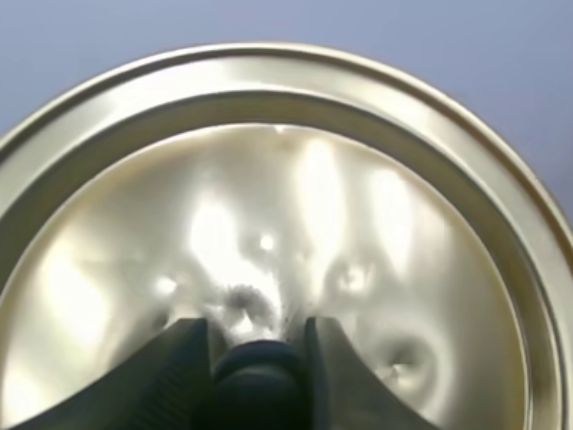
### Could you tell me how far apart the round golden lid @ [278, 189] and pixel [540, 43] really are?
About 26.5 cm apart.

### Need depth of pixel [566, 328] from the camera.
It's about 14.0 cm away.

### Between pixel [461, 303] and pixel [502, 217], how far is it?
Just about 2.6 cm.

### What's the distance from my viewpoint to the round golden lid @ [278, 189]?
That's 15.4 cm.

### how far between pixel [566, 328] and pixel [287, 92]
The distance is about 9.5 cm.

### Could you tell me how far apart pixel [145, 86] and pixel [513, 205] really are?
About 10.3 cm.

